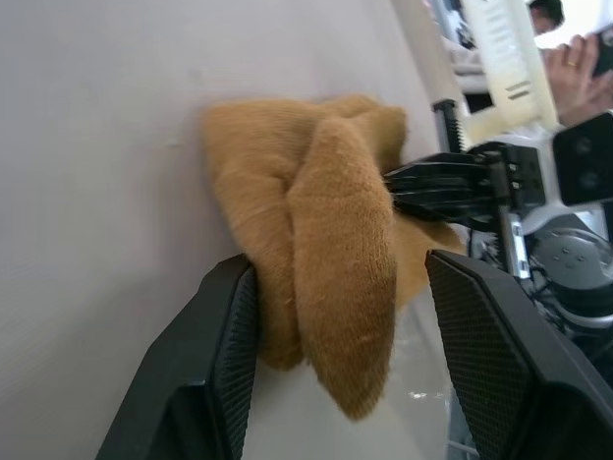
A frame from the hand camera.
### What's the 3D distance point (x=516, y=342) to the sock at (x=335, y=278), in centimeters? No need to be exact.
~4 cm.

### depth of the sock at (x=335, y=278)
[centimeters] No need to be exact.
~9 cm.

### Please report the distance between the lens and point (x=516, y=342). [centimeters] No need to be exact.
~6 cm.

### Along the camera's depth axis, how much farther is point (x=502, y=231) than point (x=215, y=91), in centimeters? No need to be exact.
~9 cm.

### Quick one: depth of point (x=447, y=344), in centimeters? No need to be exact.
~9 cm.

